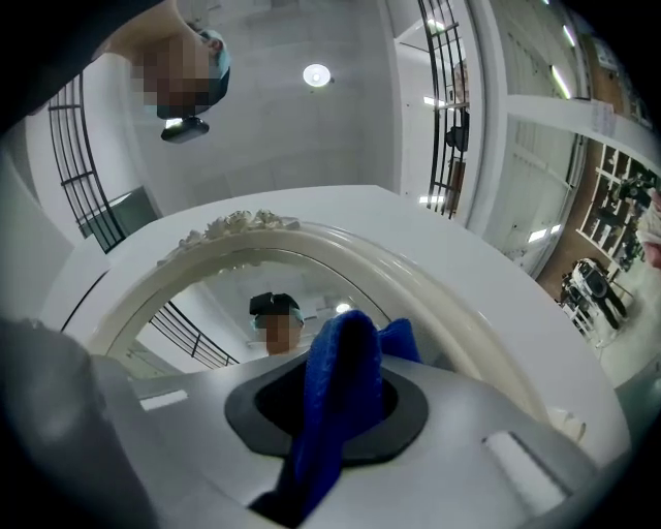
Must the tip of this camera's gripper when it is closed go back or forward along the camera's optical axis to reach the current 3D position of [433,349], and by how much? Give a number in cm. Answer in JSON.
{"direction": "back", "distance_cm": 2.2}

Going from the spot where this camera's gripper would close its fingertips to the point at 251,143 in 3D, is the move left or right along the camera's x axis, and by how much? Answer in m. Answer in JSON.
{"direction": "left", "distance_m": 1.718}

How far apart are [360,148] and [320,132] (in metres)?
1.032

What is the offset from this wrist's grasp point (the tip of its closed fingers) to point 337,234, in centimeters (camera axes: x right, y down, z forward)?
(1.6, -9.6, 8.6)

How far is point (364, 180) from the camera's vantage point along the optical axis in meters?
3.724

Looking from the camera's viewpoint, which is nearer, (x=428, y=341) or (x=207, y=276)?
(x=428, y=341)

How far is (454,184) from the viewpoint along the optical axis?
1.914m

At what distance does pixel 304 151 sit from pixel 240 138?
4.826 ft

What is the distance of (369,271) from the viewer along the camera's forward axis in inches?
5.53

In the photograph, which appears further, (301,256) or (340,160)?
(340,160)

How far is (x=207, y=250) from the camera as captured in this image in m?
0.255

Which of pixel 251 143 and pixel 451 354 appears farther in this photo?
pixel 251 143

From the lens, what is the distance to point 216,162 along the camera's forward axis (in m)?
2.708

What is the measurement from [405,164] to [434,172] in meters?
1.100

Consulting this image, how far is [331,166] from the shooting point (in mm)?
3390

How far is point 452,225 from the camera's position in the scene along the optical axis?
293 millimetres

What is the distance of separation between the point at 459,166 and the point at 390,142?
1.906 m

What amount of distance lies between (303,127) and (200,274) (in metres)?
3.954

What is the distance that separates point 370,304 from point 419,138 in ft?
14.026

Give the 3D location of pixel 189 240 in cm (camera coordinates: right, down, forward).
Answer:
(-28.1, -5.7, 24.9)

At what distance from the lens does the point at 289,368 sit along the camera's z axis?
7.6cm

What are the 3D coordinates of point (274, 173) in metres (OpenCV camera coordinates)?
(-1.304, -2.238, 3.223)

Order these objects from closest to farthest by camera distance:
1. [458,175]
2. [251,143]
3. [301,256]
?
[301,256], [458,175], [251,143]

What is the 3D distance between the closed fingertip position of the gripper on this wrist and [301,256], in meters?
0.145

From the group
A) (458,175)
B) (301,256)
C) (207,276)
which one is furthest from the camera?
(458,175)

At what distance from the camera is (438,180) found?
2327 mm

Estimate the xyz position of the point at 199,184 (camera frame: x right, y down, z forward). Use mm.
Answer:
(-3147, -2036, 2867)
